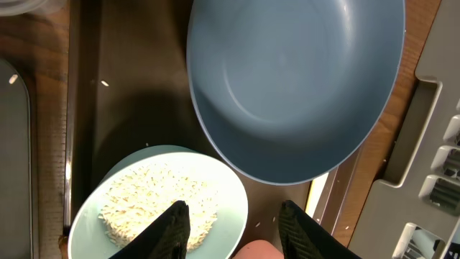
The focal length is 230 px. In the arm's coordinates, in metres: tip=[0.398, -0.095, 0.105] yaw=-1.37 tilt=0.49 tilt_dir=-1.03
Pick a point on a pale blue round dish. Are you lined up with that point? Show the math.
Pale blue round dish: at (91, 245)
Going straight down, the gripper lands at: (183, 154)
Error right in the image ≈ -0.064 m
Error up in the image ≈ -0.063 m
Image right, in the arm's axes = (cos(yaw), sin(yaw)) = (cos(-1.37), sin(-1.37)) = (0.199, -0.980)
Image up, in the arm's axes = (-sin(yaw), cos(yaw)) = (0.980, 0.199)
Move = error right × image right + error up × image up = -0.064 × (0.199, -0.980) + (-0.063) × (0.980, 0.199) = (-0.074, 0.050) m
Goal = tip + move = (0.398, -0.095) + (-0.074, 0.050) = (0.324, -0.045) m
Distance to move = √((-0.074)² + 0.050²) = 0.089 m
Lined up (within 0.02 m)? 0.089 ≥ 0.02, so no
